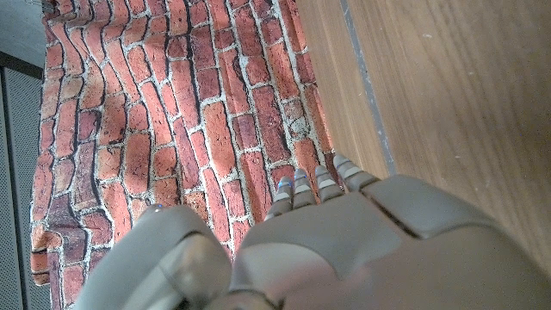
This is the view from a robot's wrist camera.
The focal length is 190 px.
- what depth is the point at x=114, y=25 at
- Somewhere near 64.8 cm.
- checking depth order, the point at x=148, y=145 or the point at x=489, y=134 nearer the camera?
- That would be the point at x=489, y=134.
- Depth reading at the point at x=443, y=53?
- That's 13.0 cm.
- How much distance separates the camera from the point at x=464, y=186?
- About 13.9 cm.
- Judge whether the point at x=55, y=154 lies more than 140 cm away from the camera. Yes or no?
- No
